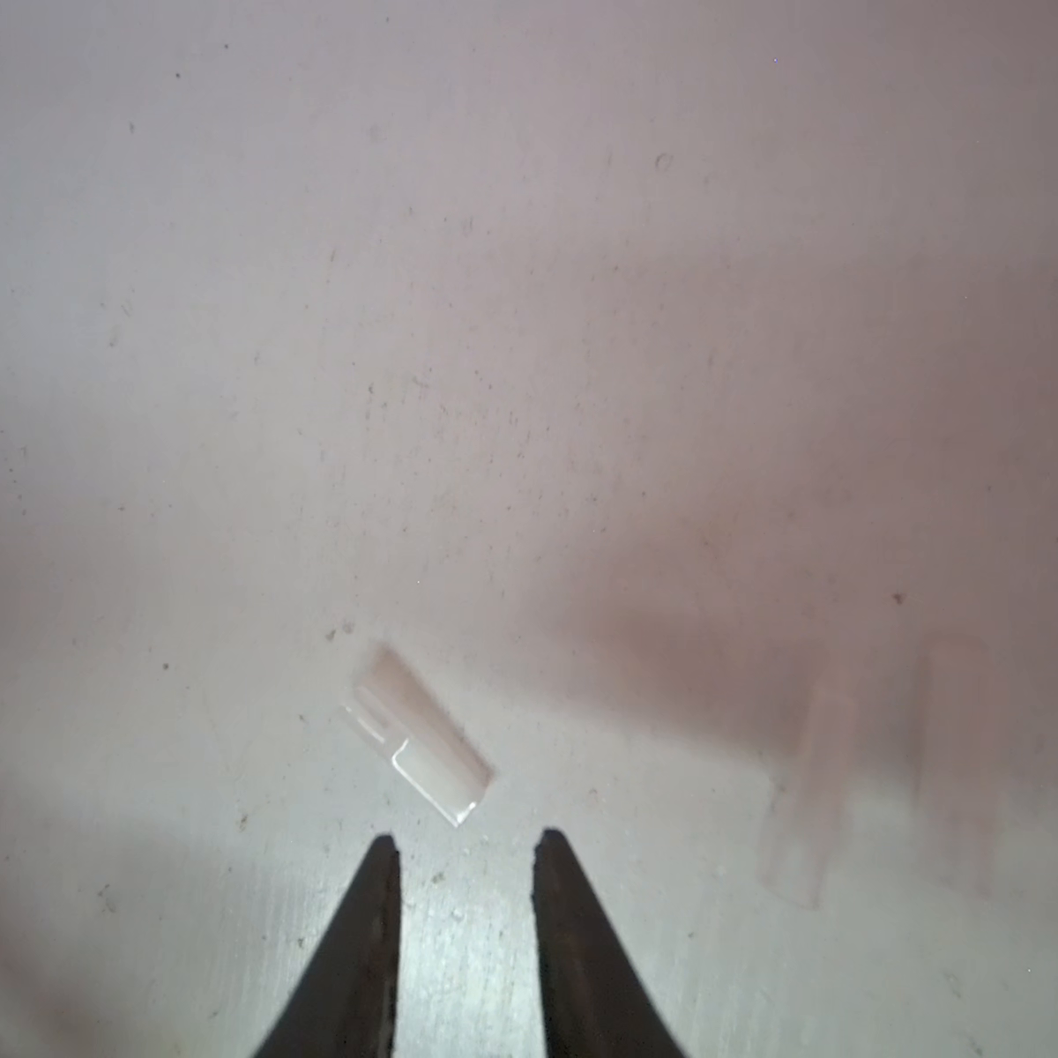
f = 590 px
**How far does the small translucent whitish plastic cap lie from the point of view of this shot (cm)?**
15.5 centimeters

**What's the small translucent whitish plastic cap's width (cm)?**
2.0 centimeters

**Quick question, how long is the small translucent whitish plastic cap (cm)?**
4.5 centimeters

